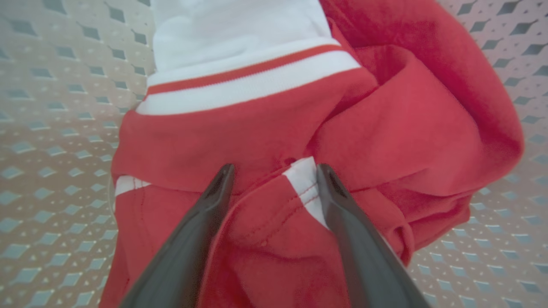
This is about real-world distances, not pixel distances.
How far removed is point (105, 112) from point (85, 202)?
5.8 centimetres

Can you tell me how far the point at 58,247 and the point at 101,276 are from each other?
2.9cm

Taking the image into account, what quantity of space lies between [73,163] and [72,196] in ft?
0.07

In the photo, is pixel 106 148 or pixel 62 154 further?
pixel 106 148

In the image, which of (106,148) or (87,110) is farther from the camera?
(106,148)

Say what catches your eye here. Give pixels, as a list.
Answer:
- cloth [385,128]

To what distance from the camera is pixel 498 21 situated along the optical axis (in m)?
0.10

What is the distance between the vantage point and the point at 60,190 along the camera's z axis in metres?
0.11

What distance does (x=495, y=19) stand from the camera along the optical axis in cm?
10.0

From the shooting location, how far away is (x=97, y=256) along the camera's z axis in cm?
12.0

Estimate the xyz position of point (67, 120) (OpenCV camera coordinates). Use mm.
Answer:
(-111, -23, 104)

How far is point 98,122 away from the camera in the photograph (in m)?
0.12

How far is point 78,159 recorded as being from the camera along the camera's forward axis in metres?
0.12

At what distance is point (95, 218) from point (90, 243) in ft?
0.05

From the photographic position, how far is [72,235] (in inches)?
4.40

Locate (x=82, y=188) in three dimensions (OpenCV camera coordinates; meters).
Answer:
(-0.119, 0.015, 0.122)

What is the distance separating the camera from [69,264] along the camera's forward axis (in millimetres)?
104
